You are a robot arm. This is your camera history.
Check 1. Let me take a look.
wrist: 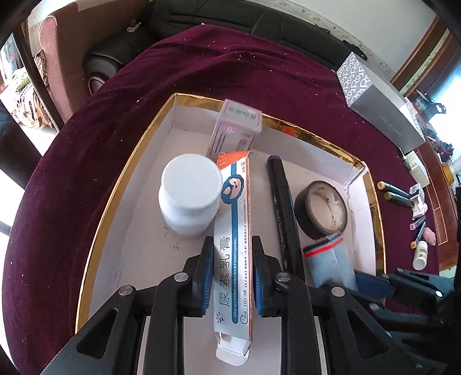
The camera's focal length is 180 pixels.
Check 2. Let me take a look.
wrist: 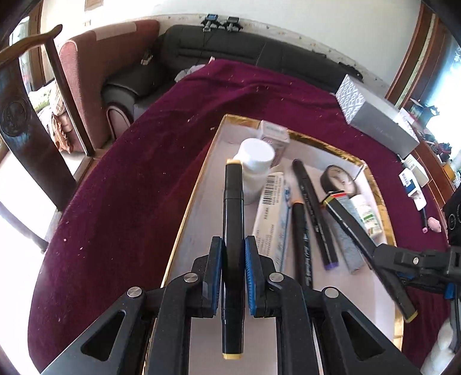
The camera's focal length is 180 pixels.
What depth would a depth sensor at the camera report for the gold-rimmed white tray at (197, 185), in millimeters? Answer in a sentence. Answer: Its depth is about 138 mm.
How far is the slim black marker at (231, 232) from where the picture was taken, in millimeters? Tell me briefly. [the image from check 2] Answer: 108 mm from the camera.
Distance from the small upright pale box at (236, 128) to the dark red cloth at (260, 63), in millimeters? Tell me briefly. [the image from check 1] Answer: 269 mm or so.
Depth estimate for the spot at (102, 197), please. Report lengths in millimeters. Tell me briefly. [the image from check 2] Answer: 148 mm.
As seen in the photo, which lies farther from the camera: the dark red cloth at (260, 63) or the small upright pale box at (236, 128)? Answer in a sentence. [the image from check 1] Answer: The dark red cloth, it's more distant.
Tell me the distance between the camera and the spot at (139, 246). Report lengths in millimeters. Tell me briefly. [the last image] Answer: 132 mm, roughly.
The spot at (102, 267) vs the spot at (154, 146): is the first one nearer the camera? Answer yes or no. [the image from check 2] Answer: yes
